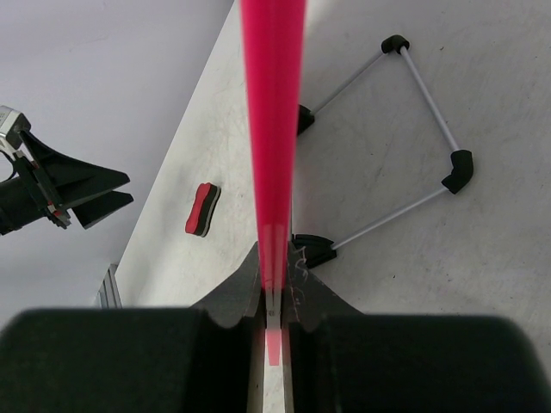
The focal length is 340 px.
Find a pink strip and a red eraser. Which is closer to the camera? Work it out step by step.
Pink strip: pixel (272, 21), depth ≈ 3.9 cm
Red eraser: pixel (207, 194), depth ≈ 43.8 cm
Compare the depths: 3.9 < 43.8
Closer: pink strip
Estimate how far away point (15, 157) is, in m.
0.39
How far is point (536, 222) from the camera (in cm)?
16.0
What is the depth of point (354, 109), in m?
0.29
